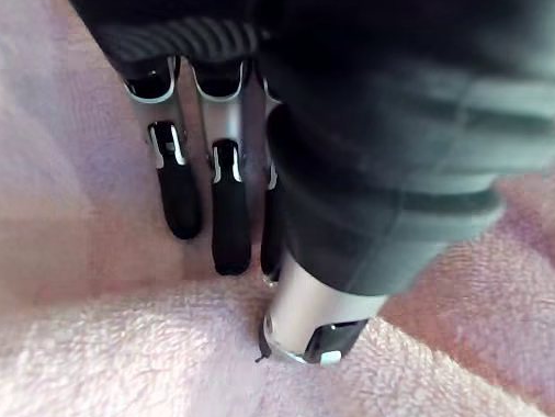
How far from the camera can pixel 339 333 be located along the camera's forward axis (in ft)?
0.259

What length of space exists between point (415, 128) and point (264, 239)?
69 mm

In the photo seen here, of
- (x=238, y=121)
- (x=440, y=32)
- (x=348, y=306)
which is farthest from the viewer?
(x=238, y=121)

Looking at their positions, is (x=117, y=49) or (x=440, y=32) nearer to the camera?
(x=440, y=32)

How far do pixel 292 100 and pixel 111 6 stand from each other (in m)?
0.042

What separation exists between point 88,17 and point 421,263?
0.296ft

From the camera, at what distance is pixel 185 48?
7.8 cm

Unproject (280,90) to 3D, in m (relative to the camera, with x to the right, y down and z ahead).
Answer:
(0.001, -0.023, 0.063)

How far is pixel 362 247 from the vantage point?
0.224ft

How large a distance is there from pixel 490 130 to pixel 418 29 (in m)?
0.021

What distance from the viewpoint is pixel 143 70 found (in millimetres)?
93

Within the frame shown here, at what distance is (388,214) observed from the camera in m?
0.064

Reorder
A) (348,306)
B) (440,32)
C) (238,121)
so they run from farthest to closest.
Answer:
(238,121) > (348,306) > (440,32)

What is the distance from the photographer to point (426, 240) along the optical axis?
67 millimetres

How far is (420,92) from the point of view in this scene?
0.177 feet

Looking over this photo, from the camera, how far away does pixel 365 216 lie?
0.064 metres

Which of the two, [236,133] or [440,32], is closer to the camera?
[440,32]

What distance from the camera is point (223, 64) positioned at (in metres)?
0.097

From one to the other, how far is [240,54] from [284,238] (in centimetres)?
4.5

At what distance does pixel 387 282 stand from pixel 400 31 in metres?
0.051

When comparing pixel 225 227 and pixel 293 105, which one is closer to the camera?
pixel 293 105

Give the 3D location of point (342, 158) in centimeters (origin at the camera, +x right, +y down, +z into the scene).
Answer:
(1.2, -0.9, 6.3)

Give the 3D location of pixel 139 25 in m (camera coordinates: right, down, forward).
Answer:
(-0.030, -0.039, 0.071)
